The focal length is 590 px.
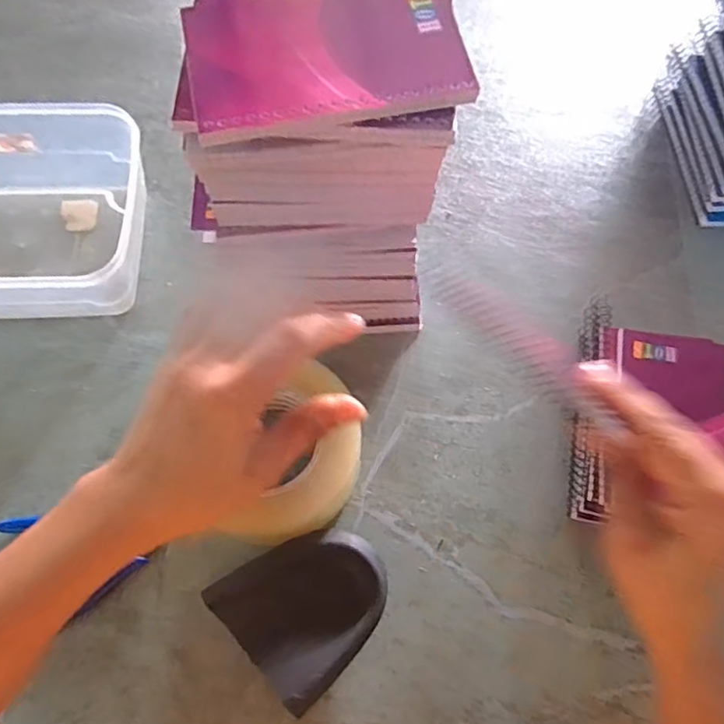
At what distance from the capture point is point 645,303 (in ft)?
1.63

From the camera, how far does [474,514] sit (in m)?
0.42

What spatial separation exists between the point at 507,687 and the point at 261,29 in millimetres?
412

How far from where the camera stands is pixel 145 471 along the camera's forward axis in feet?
0.81

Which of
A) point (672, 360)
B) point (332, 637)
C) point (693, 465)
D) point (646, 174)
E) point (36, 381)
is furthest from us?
point (646, 174)

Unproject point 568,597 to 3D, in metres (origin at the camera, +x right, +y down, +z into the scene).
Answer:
(0.145, 0.166, 0.395)

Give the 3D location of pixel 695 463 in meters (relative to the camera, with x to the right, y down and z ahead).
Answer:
(0.133, 0.041, 0.232)

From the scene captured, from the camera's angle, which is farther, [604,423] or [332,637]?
[332,637]

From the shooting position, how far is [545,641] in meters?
0.38

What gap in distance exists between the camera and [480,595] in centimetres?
39.9

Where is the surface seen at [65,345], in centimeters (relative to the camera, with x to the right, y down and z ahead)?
(-24.5, -1.1, 49.4)

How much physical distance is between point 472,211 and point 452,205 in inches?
0.70

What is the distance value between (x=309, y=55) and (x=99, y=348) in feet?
0.96

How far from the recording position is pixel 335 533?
0.39 meters

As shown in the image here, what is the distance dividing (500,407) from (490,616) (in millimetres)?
156

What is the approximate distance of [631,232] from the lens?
532mm

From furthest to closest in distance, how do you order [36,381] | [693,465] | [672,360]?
[36,381] → [672,360] → [693,465]

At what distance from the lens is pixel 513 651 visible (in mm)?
383

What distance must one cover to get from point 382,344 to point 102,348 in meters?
0.23

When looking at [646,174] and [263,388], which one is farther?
[646,174]

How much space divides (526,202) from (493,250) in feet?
0.20

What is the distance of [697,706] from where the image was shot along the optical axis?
250 mm
